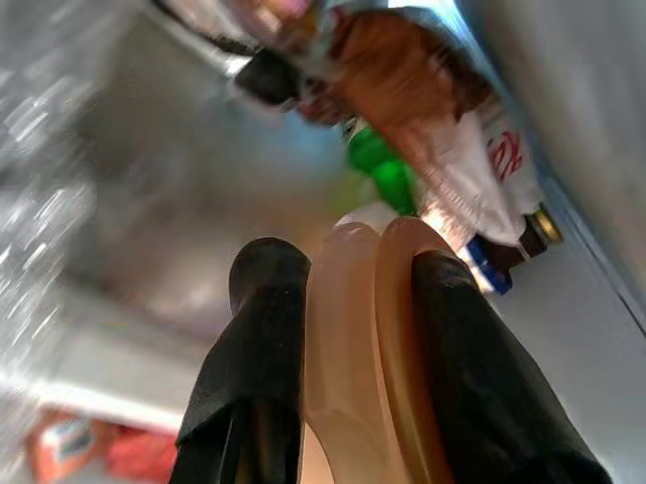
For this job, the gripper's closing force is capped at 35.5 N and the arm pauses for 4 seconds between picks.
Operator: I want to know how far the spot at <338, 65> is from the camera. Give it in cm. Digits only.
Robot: 32.7
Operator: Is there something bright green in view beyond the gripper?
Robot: Yes, there is.
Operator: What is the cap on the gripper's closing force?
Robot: The closing force is capped at 35.5 N.
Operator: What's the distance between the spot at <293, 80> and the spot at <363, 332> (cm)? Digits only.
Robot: 29.3
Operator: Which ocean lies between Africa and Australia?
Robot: The Indian Ocean lies between Africa and Australia.
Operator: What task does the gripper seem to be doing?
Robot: It seems to be reaching toward a cluttered group of packaged items, perhaps to pick one up or sort them.
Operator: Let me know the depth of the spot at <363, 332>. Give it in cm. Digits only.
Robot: 6.9
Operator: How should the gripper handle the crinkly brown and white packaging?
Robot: Grip it gently and lift it slowly so that it doesn't tear or get crushed.
